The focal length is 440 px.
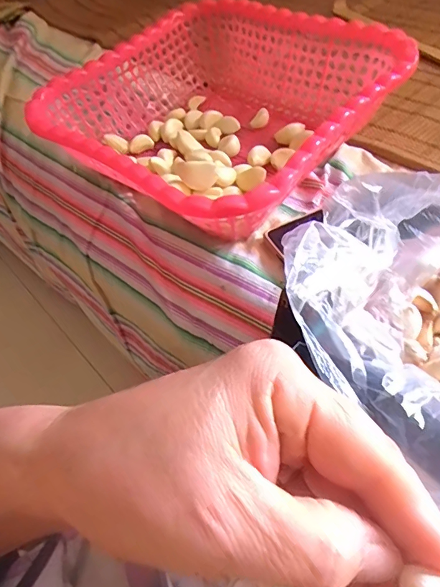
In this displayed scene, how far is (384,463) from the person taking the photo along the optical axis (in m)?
0.125

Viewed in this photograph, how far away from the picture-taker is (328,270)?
24.9 cm

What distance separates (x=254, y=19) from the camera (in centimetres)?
51.4

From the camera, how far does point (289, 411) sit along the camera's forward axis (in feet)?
0.432

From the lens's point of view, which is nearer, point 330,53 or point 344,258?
point 344,258

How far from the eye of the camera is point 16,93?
0.581 meters

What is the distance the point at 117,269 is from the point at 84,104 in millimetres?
183

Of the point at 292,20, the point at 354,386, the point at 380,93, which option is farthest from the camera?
the point at 292,20

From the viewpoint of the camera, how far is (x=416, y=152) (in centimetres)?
44.9

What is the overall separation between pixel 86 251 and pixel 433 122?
408 mm

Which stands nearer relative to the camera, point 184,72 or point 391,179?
point 391,179

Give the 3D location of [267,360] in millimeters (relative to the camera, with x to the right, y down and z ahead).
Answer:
(15, 21, 138)

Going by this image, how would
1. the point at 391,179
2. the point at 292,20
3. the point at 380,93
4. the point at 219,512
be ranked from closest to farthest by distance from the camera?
the point at 219,512, the point at 391,179, the point at 380,93, the point at 292,20

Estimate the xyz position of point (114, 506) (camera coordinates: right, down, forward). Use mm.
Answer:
(-29, 59, 123)

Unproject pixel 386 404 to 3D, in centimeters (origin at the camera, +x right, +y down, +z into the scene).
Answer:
(7.9, 5.3, 20.8)

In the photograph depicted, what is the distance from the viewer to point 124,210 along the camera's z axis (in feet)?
1.446

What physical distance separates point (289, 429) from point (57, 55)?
68.8 cm

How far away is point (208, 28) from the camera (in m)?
0.545

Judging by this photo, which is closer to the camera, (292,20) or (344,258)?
(344,258)

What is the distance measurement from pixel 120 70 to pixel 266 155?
0.192m

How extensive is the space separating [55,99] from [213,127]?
170 millimetres

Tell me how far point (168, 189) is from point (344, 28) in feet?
0.934

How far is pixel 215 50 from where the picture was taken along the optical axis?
552 millimetres
